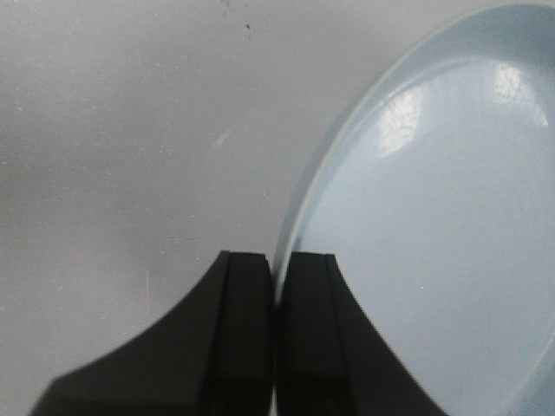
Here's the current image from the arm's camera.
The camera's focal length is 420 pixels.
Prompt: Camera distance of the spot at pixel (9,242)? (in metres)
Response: 0.19m

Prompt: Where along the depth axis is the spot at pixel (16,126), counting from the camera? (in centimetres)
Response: 19cm

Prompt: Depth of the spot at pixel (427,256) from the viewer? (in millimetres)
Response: 153mm

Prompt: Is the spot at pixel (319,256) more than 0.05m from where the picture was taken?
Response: yes

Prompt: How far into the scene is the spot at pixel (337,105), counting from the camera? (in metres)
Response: 0.23m

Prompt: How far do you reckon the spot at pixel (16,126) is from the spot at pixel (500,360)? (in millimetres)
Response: 231mm

